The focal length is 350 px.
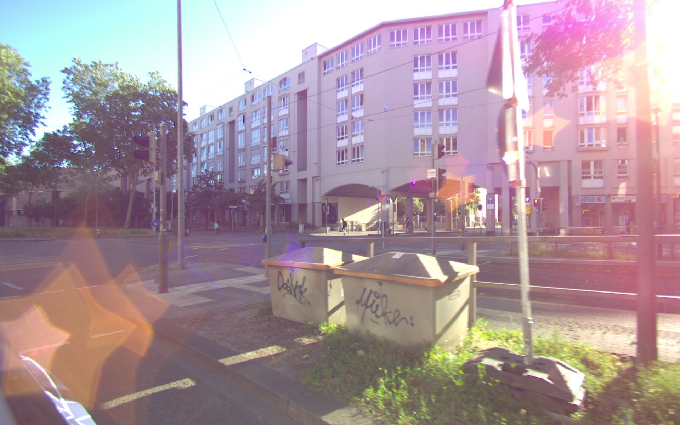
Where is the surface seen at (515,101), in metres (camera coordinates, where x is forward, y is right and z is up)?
(2.76, 1.41, 0.83)

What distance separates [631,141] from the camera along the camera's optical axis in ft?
99.0

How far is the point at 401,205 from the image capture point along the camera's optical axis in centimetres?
5297

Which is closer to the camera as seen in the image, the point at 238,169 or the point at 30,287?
the point at 30,287

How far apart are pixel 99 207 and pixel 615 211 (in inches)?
3139

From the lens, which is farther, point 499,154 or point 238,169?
point 238,169

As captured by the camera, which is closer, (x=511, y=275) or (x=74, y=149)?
(x=511, y=275)

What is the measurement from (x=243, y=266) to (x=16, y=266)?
816 cm

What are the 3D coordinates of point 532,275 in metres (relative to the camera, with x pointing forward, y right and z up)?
(9.07, 5.08, -1.61)

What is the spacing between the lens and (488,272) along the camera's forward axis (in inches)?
377

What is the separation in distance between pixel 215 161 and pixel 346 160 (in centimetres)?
3002

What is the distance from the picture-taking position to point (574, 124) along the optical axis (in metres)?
31.1

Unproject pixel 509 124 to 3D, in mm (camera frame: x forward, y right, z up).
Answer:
(2734, 1354, 656)

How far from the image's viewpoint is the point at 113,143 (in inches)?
1439

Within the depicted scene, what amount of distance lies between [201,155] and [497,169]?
5260 centimetres

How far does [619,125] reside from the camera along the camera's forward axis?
30.4 metres

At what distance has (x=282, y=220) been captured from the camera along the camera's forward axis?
5287 cm

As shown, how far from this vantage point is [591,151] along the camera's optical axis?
30.8 m

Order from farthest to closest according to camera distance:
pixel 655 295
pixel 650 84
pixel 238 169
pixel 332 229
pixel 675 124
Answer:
1. pixel 238 169
2. pixel 332 229
3. pixel 675 124
4. pixel 655 295
5. pixel 650 84

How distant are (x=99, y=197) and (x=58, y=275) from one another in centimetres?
7062

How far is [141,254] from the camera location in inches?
612

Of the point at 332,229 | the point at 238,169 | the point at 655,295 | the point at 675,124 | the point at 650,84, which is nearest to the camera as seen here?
the point at 650,84

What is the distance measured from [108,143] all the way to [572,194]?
4572 cm
